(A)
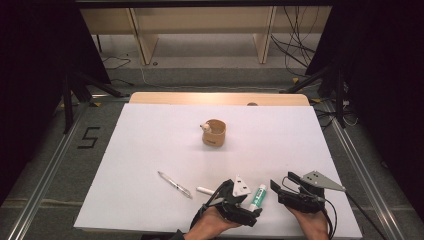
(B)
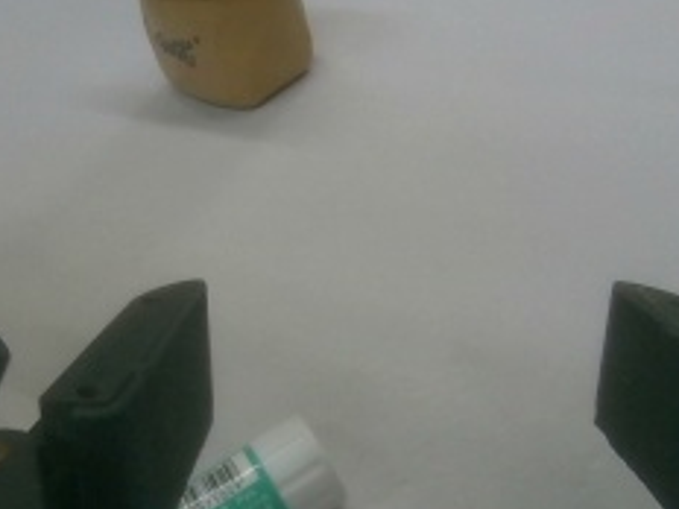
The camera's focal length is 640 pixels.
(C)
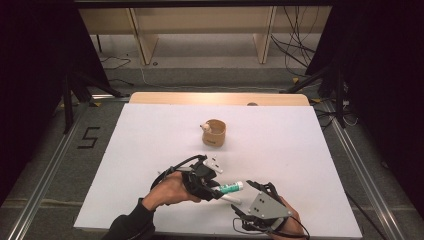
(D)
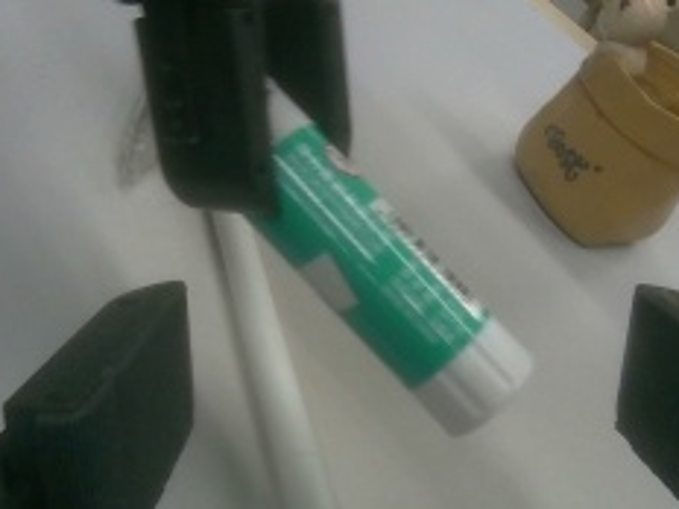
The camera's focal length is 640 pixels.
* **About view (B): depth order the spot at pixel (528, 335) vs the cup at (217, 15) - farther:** the cup at (217, 15)
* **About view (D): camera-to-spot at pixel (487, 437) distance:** 8.6 in
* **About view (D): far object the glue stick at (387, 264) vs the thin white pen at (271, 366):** the thin white pen
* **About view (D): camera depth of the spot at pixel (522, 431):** 8.8 in
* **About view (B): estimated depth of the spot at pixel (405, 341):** 8.0 in
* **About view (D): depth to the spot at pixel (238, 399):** 7.7 in
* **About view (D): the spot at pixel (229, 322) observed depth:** 8.4 in
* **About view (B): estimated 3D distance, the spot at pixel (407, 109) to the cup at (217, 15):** 3.8 in
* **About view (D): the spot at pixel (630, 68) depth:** 11.3 in
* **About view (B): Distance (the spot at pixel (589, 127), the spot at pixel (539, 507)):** 6.6 in
